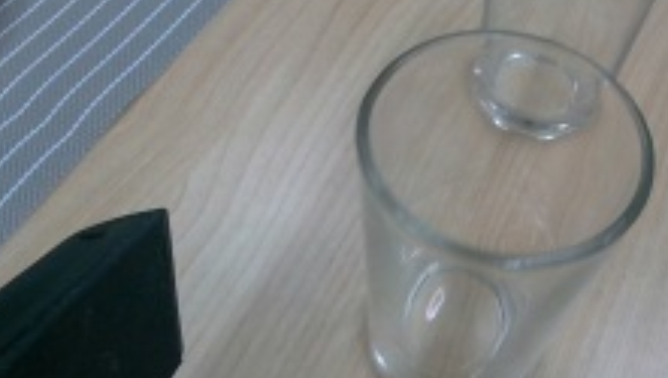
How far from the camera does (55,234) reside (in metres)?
0.256

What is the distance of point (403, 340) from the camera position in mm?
174

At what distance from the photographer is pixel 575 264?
0.119m

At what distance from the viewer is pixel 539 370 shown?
21.7 cm

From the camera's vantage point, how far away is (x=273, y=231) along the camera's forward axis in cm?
25.3

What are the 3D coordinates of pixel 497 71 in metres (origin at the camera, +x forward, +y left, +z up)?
(0.160, -0.041, 0.029)

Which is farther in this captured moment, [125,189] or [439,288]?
[125,189]

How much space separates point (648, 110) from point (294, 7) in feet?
0.560

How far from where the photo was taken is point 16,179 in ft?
0.886

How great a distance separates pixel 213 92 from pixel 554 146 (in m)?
0.168

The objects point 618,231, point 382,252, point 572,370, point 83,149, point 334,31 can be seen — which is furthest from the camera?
point 334,31

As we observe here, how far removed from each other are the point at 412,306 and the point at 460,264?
0.110 feet

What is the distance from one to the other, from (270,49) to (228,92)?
30 mm

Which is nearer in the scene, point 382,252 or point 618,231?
point 618,231

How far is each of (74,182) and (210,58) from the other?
80mm

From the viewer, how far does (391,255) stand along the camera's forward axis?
0.142 metres

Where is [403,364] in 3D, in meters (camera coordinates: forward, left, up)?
(0.189, -0.021, -0.051)

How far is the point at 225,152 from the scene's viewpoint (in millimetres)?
274

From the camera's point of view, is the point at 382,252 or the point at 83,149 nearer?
the point at 382,252

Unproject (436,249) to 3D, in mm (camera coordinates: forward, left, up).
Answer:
(124, -20, -12)

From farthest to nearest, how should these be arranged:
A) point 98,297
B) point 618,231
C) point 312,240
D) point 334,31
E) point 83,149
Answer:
1. point 334,31
2. point 83,149
3. point 312,240
4. point 618,231
5. point 98,297

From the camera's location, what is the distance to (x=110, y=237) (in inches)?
3.46

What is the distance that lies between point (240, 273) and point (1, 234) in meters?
0.090
